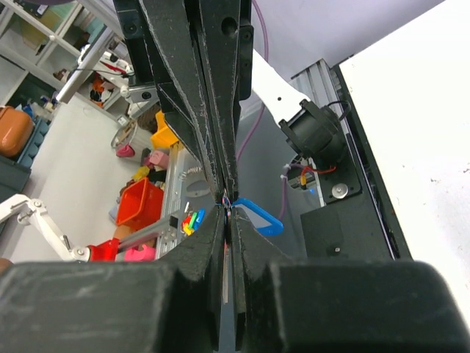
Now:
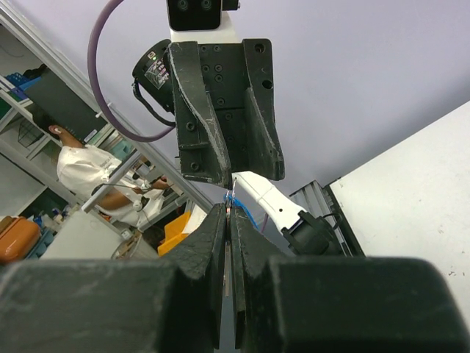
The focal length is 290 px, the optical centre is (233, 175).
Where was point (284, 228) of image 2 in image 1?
[282, 120]
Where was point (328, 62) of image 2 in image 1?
out of view
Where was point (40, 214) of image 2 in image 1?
[29, 102]
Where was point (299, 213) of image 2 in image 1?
[301, 103]
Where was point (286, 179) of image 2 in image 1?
[287, 57]
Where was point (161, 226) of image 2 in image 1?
[153, 113]
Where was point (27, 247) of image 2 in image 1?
[23, 137]
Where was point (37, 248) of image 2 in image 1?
[33, 137]
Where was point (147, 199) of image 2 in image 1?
hidden
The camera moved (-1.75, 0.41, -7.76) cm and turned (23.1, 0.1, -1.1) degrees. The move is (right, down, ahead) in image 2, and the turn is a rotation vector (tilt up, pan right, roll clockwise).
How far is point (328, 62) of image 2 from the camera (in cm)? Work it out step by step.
In image 1: out of view, so can't triangulate
Depth by eye ~ 69.3 cm
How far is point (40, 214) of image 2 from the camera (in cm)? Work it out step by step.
In image 1: (29, 102)
Lens distortion: small
Without the rotation = (29, 102) rotated by (-23.1, -0.1, 1.1) degrees = (33, 217)
Parallax in x = 33 - 40 = -7 px, too small to triangulate
Depth by eye ~ 262.1 cm
